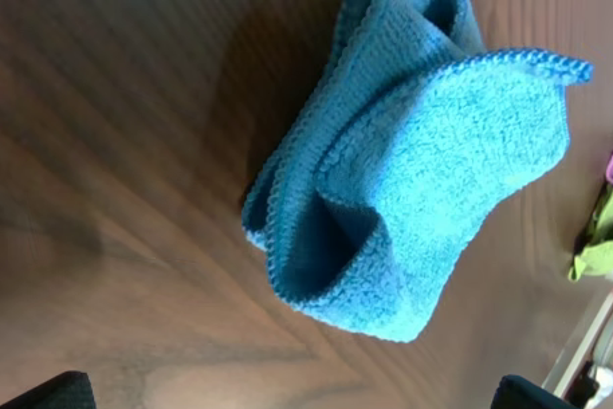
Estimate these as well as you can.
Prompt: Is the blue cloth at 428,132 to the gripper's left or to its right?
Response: right

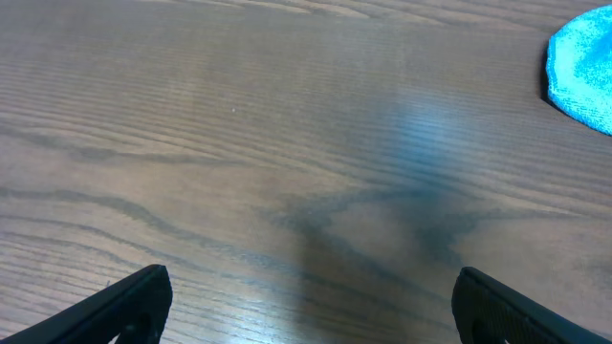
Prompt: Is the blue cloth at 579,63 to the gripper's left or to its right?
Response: right

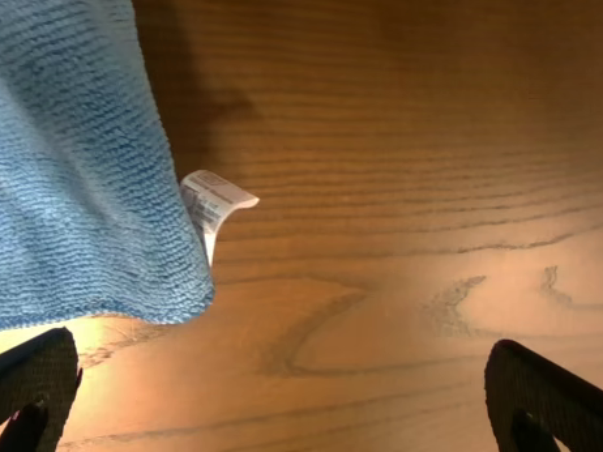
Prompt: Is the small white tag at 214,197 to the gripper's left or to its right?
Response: left

